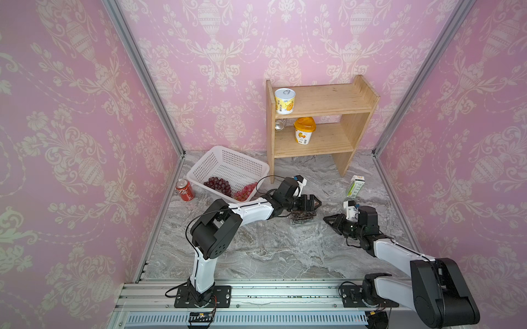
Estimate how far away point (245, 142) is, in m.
1.21
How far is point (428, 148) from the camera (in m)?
0.88
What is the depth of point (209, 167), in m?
1.10
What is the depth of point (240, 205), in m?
0.58
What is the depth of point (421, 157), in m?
0.92
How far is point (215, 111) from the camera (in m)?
1.05
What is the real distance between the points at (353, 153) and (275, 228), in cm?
50.8
